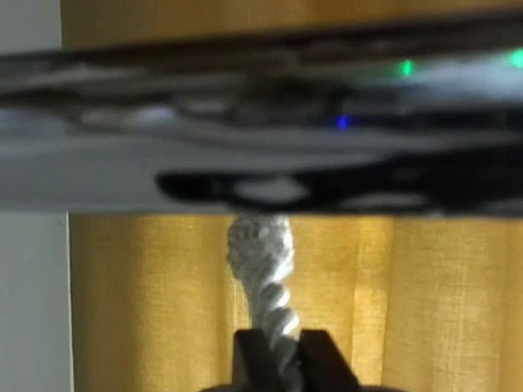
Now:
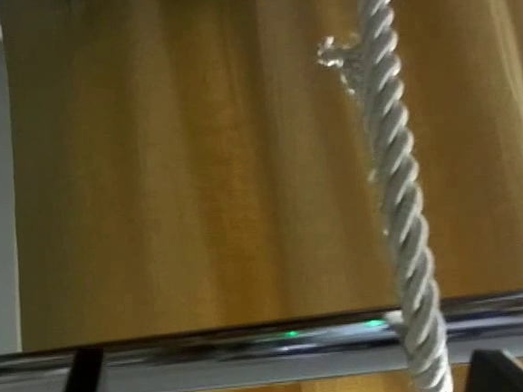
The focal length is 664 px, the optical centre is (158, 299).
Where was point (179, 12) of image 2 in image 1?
out of view
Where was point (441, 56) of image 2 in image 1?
out of view
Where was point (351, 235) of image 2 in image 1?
out of view
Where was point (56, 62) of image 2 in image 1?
out of view
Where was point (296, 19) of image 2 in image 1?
out of view
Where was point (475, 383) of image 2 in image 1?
on the gripper
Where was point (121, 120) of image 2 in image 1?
out of view
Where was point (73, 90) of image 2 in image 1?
out of view
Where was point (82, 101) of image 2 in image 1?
out of view
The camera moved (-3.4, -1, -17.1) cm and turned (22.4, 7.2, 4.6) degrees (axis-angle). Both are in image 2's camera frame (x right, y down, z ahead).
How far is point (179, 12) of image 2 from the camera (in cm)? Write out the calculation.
Same point in image 1: out of view, so can't triangulate
Depth by eye ≈ 123.8 cm
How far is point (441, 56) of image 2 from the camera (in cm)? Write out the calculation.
Same point in image 1: out of view, so can't triangulate
Depth by eye ≈ 105.7 cm
